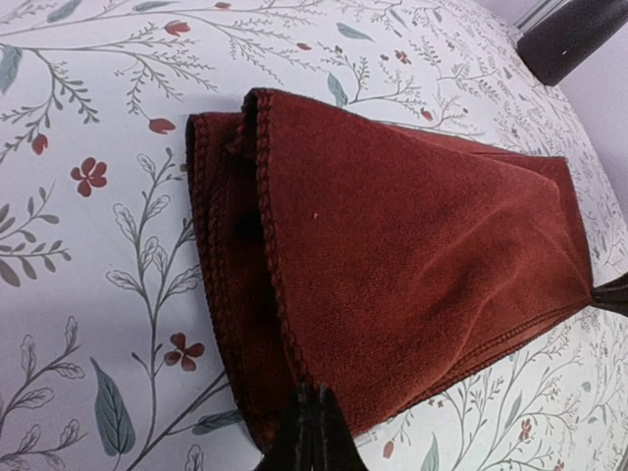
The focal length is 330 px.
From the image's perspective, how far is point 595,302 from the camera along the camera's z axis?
0.224 meters

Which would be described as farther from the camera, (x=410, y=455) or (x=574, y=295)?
(x=574, y=295)

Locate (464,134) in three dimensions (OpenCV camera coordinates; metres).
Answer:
(0.118, -0.074, 0.232)

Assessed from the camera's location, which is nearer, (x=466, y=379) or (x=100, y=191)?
(x=100, y=191)

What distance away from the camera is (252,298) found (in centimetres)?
11.9

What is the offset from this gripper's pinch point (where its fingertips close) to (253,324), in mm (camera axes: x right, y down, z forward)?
(-21, -18, 23)

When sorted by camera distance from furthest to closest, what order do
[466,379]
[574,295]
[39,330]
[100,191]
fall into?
[574,295], [466,379], [100,191], [39,330]

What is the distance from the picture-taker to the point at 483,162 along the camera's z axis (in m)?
0.183

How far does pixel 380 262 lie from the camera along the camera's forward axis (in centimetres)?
13.2

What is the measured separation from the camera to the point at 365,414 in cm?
11.1

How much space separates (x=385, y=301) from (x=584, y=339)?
0.248 meters

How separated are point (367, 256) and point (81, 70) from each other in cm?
16.3

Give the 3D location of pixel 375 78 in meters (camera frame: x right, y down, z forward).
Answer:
(0.044, -0.104, 0.210)

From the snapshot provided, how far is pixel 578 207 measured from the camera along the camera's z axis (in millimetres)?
260

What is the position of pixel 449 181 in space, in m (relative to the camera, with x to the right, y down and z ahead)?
(0.072, -0.026, 0.163)

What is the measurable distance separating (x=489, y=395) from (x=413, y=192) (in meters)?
0.124

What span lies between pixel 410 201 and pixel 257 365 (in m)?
0.096

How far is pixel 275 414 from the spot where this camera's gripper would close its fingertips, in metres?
0.023

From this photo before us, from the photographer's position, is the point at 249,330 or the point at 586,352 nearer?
the point at 249,330

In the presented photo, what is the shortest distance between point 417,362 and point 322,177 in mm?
84

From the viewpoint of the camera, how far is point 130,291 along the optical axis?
10.8 centimetres

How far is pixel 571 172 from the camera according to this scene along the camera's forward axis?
1.081ft

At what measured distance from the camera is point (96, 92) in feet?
0.414

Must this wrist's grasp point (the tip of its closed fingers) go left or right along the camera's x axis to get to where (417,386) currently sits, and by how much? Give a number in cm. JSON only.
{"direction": "right", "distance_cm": 4.3}

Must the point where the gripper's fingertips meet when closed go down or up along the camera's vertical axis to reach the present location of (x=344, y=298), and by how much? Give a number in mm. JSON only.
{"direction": "up", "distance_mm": 27}

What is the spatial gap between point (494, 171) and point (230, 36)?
0.179 meters

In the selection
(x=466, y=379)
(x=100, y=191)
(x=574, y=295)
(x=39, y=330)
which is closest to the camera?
(x=39, y=330)
